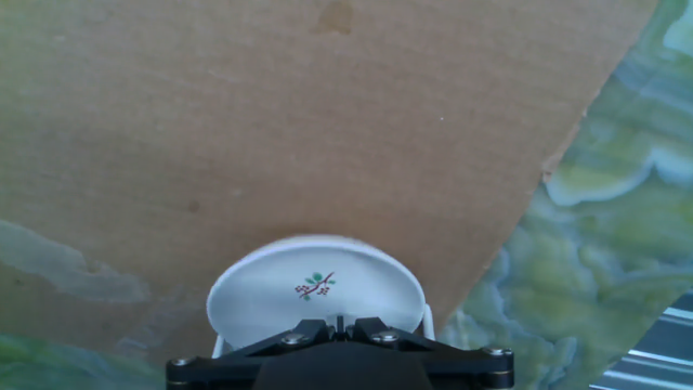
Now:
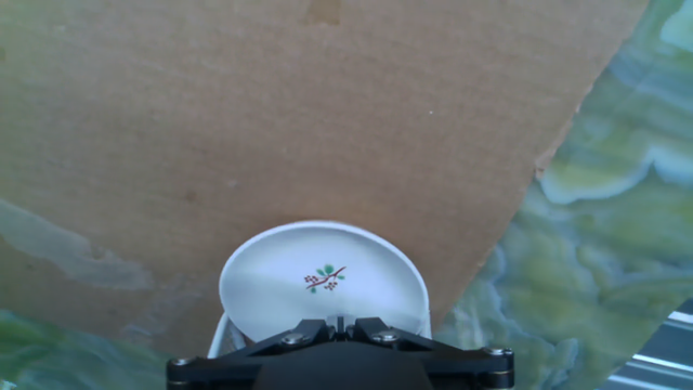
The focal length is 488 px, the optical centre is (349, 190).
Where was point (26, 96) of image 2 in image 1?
[20, 107]
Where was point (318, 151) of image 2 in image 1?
[326, 158]
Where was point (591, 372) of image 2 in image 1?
[588, 368]
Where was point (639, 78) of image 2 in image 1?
[643, 83]
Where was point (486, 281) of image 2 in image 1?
[490, 283]
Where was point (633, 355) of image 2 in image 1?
[629, 351]
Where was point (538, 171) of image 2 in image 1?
[545, 175]
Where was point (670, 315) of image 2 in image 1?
[665, 311]
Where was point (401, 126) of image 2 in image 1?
[410, 132]
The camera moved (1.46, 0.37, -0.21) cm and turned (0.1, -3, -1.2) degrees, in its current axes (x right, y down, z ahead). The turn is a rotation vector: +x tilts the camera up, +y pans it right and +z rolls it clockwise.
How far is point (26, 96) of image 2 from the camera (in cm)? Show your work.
Match in image 1: (20, 107)
Lens distortion: small
Corrected for the turn = (20, 107) rotated by (-0.1, 3, 1.2) degrees = (58, 104)
Parallax in x = 58 - 26 = 32 px
Pixels from centre = 58 - 349 = -291 px
Depth = (focal length * move right - pixels from centre * move ahead) / parallax = (488 * 1.46 - (-291) * (-0.21)) / 32 = (712.48 - 61.11) / 32 = 651.37 / 32 = 20.4 cm
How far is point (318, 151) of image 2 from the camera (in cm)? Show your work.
Match in image 1: (326, 158)
Lens distortion: small
Corrected for the turn = (326, 158) rotated by (-0.1, 3, 1.2) degrees = (352, 159)
Parallax in x = 352 - 318 = 34 px
Pixels from centre = 352 - 349 = 3 px
Depth = (focal length * move right - pixels from centre * move ahead) / parallax = (488 * 1.46 - 3 * (-0.21)) / 34 = (712.48 - (-0.63)) / 34 = 713.11 / 34 = 21.0 cm
